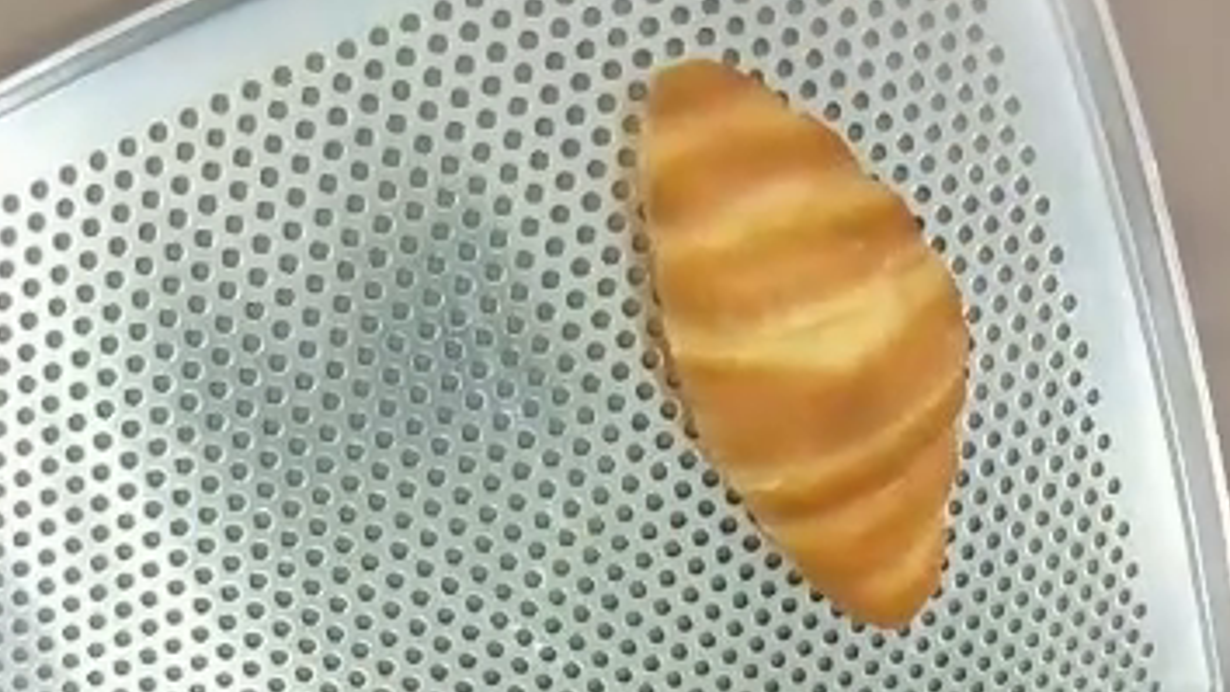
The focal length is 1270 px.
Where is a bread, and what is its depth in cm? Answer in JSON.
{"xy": [804, 335], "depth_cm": 26.7}
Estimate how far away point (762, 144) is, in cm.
26.7
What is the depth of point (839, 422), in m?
0.274
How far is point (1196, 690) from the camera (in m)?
0.361
